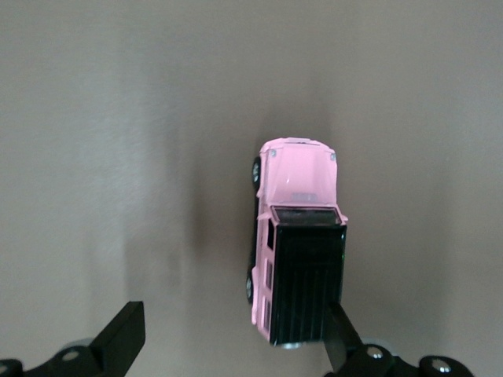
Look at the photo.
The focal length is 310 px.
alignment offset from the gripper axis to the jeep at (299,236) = right: 36 mm, up: 36 mm
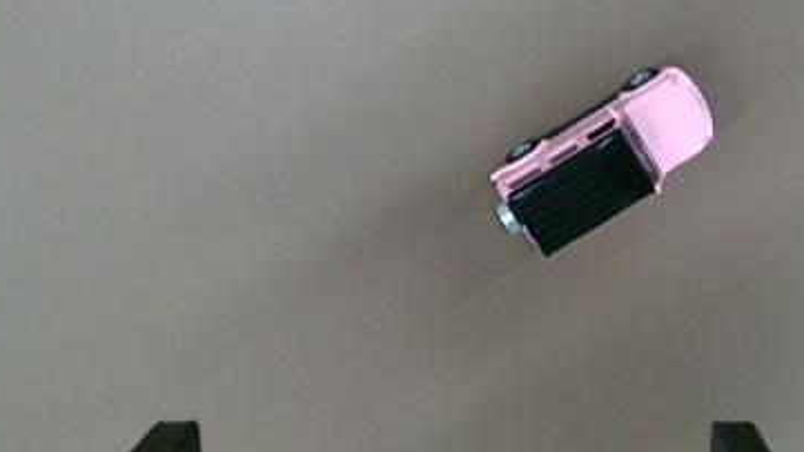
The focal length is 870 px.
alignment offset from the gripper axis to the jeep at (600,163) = right: 56 mm, up: 8 mm
